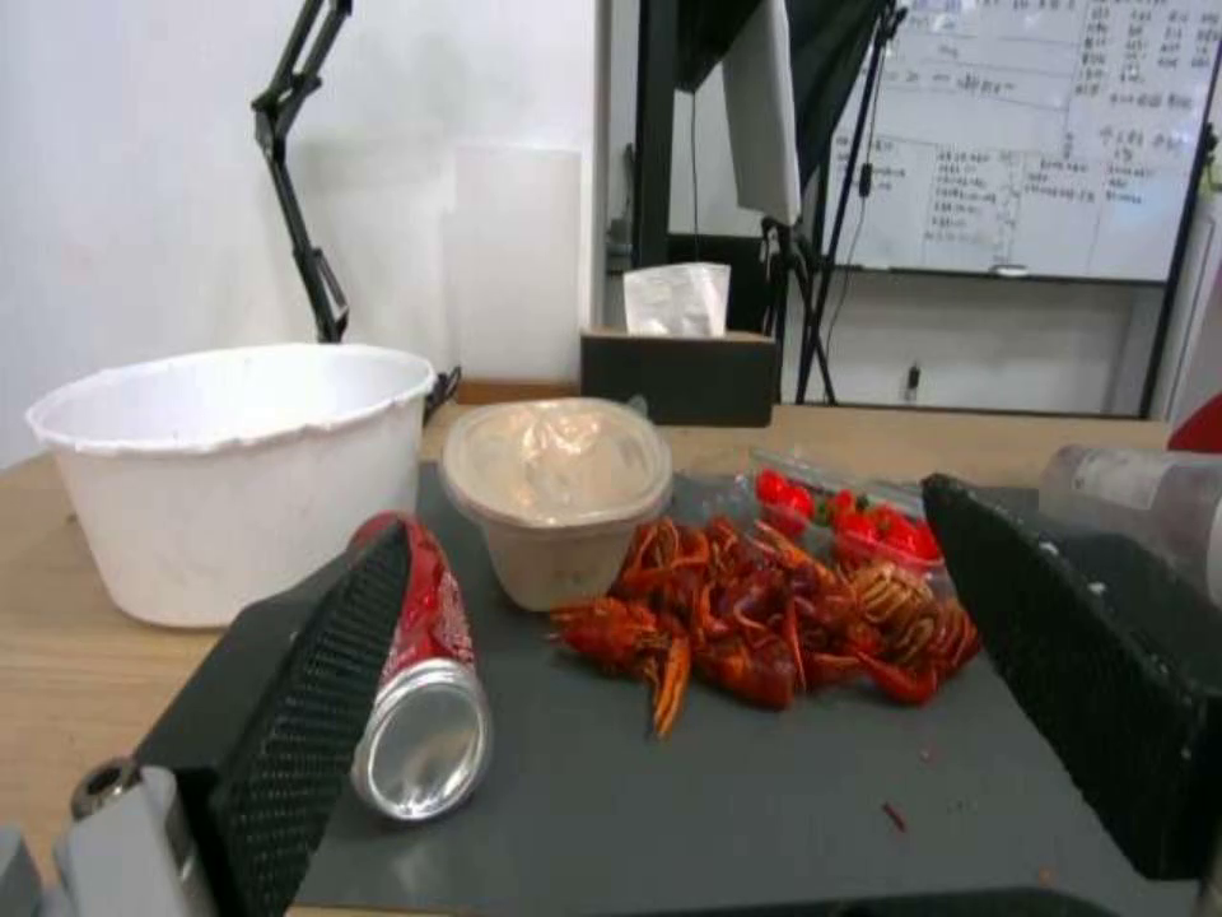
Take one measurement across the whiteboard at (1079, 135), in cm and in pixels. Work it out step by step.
Actual size ≈ 125.6 cm
Opposite edges: (876, 125), (1197, 141)
Size in pixels = √((1197 - 876)² + (141 - 125)²) = 321 px
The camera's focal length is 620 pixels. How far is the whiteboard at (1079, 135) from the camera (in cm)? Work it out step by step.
Depth = focal length × actual size / size in pixels = 620 × 125.6 / 321 = 242.6 cm
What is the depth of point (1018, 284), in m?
2.700
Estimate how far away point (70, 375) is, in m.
0.833
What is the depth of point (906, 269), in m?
2.468
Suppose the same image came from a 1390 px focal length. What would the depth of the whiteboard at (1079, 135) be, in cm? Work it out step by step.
Depth = focal length × actual size / size in pixels = 1390 × 125.6 / 321 = 543.9 cm
